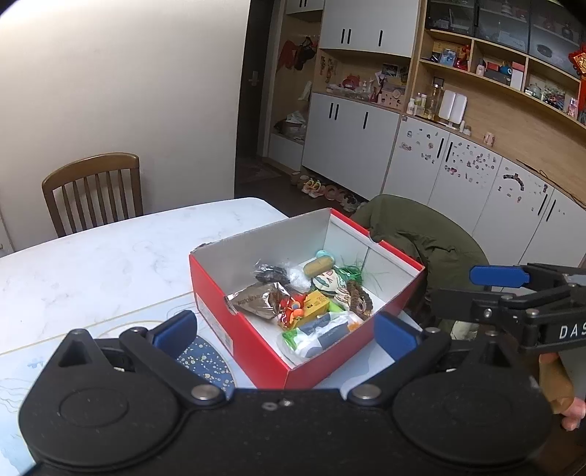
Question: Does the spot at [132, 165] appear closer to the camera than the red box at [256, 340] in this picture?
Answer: No

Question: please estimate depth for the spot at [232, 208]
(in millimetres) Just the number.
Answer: 664

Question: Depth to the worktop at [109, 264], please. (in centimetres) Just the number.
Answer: 44

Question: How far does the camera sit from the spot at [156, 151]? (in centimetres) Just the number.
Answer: 110

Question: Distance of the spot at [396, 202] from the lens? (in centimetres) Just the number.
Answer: 80

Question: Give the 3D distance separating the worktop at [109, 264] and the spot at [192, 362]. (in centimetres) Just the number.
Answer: 28

